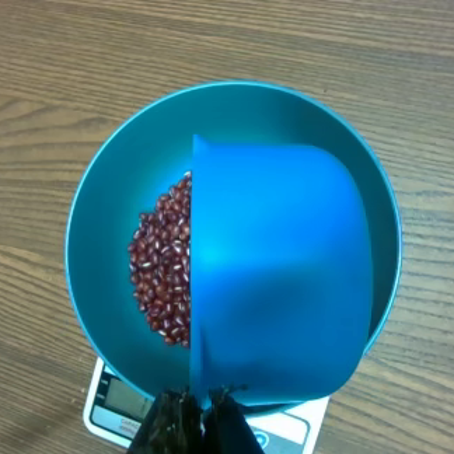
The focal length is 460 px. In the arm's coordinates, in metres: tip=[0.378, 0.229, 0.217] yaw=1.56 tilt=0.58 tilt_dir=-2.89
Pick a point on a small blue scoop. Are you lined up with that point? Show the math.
Small blue scoop: at (282, 285)
Spot straight below the gripper: (263, 343)
Offset right in the picture: about 0.017 m
Offset up in the picture: about 0.027 m
Picture right, in the arm's axes = (cos(yaw), sin(yaw)) = (cos(1.56), sin(1.56)) = (0.011, 1.000)
Picture up, in the arm's axes = (-sin(yaw), cos(yaw)) = (-1.000, 0.011)
Move = offset right * picture right + offset up * picture up = 0.017 * (0.011, 1.000) + 0.027 * (-1.000, 0.011) = (-0.027, 0.017) m
New position = tip + move = (0.378, 0.229) + (-0.027, 0.017) = (0.351, 0.246) m
Length of the move = sqrt((-0.027)^2 + 0.017^2) = 0.032 m
Lined up (within 0.02 m)? 0.032 >= 0.02, so no
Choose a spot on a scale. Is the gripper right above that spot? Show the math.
Scale: at (117, 408)
Spot straight below the gripper: (263, 343)
Offset right in the picture: about -0.099 m
Offset up in the picture: about -0.045 m
Picture right, in the arm's axes = (cos(yaw), sin(yaw)) = (cos(1.56), sin(1.56)) = (0.011, 1.000)
Picture up, in the arm's axes = (-sin(yaw), cos(yaw)) = (-1.000, 0.011)
Move = offset right * picture right + offset up * picture up = -0.099 * (0.011, 1.000) + (-0.045) * (-1.000, 0.011) = (0.044, -0.099) m
New position = tip + move = (0.378, 0.229) + (0.044, -0.099) = (0.422, 0.130) m
Length of the move = sqrt(0.044^2 + (-0.099)^2) = 0.108 m
Lined up (within 0.02 m)? 0.108 >= 0.02, so no
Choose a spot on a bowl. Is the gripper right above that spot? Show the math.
Bowl: at (234, 112)
Spot straight below the gripper: (263, 343)
Offset right in the picture: about -0.010 m
Offset up in the picture: about 0.131 m
Picture right, in the arm's axes = (cos(yaw), sin(yaw)) = (cos(1.56), sin(1.56)) = (0.011, 1.000)
Picture up, in the arm's axes = (-sin(yaw), cos(yaw)) = (-1.000, 0.011)
Move = offset right * picture right + offset up * picture up = -0.010 * (0.011, 1.000) + 0.131 * (-1.000, 0.011) = (-0.131, -0.009) m
New position = tip + move = (0.378, 0.229) + (-0.131, -0.009) = (0.247, 0.220) m
Length of the move = sqrt((-0.131)^2 + (-0.009)^2) = 0.131 m
Lined up (within 0.02 m)? 0.131 >= 0.02, so no
